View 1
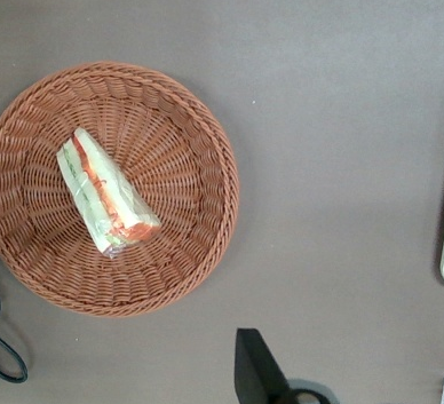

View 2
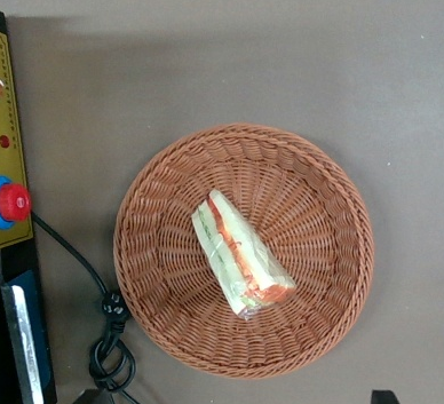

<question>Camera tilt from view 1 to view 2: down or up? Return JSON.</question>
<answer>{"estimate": "up"}</answer>
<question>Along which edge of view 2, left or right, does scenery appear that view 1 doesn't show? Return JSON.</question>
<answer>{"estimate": "left"}</answer>
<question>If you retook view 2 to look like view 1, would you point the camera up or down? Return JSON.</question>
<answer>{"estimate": "down"}</answer>
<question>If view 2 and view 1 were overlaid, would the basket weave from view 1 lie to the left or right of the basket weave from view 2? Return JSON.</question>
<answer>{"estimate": "left"}</answer>
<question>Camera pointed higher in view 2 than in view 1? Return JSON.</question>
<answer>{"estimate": "yes"}</answer>
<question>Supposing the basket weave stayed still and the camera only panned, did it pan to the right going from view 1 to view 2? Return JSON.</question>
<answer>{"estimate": "no"}</answer>
